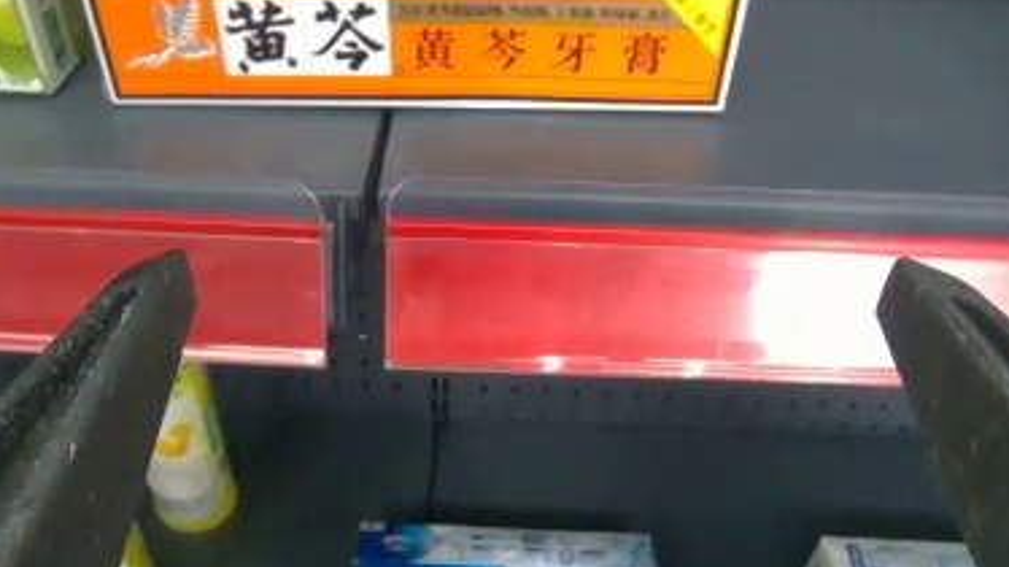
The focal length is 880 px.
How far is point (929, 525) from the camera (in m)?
0.68
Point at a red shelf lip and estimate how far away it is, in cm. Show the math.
Location: (524, 298)
Edges: (855, 382), (860, 233)
Size in the image = sqrt((860 - 855)**2 + (382 - 233)**2) = 149 px
True size ~ 4.2 cm
Distance from the camera = focal length * true size / size in the image = 880 * 4.2 / 149 = 24.8 cm
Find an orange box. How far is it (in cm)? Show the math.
Location: (427, 14)
Edges: (89, 12), (742, 18)
Size in the image = sqrt((742 - 89)**2 + (18 - 12)**2) = 653 px
True size ~ 18.9 cm
Distance from the camera = focal length * true size / size in the image = 880 * 18.9 / 653 = 25.5 cm
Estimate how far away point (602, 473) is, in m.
0.70
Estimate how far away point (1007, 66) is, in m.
0.30
